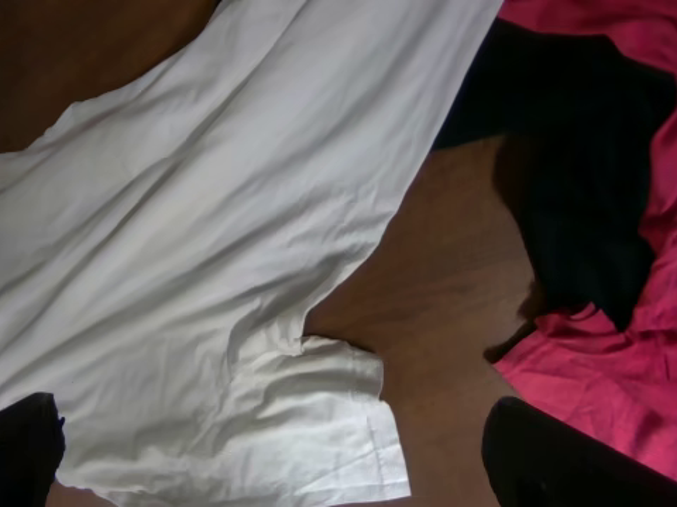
The red garment at (632, 385) would fall on which page of a book spread, left or right, if the image is printed mirrored?
left

If you were moving the black garment at (553, 89) instead, would you move it right or left, as the camera sees it, to put it dead centre?
left

After the wrist spins the camera 180 degrees about its viewing axis, where does the black garment at (553, 89) appear, left or right?
left

If the image is split into two equal columns numbered 0 and 1 from the right, which holds the red garment at (632, 385), column 0 or column 1?
column 0

